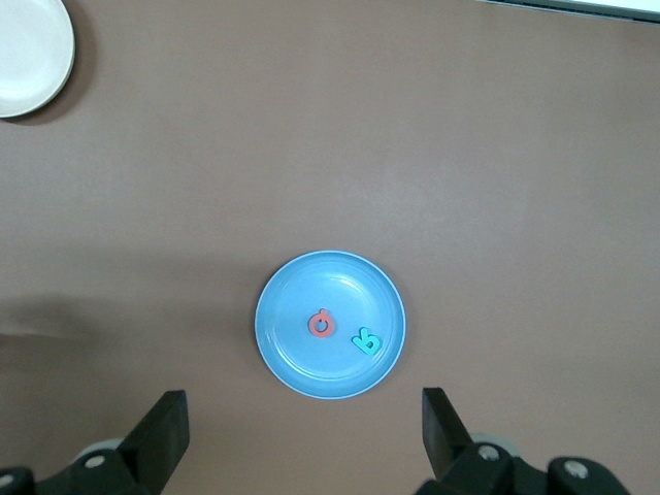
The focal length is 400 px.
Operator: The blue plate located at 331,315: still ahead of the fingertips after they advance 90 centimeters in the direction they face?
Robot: No.
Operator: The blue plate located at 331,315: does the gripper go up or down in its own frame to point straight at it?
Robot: To aim directly at the blue plate located at 331,315, the end effector must shift, in its own frame, down.
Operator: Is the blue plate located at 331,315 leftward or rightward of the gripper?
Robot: In the photo, the blue plate located at 331,315 is found to the right of the gripper.
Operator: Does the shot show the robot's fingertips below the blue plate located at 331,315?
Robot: Yes.
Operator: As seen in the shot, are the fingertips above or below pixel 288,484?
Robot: In the shot, the fingertips are above pixel 288,484.
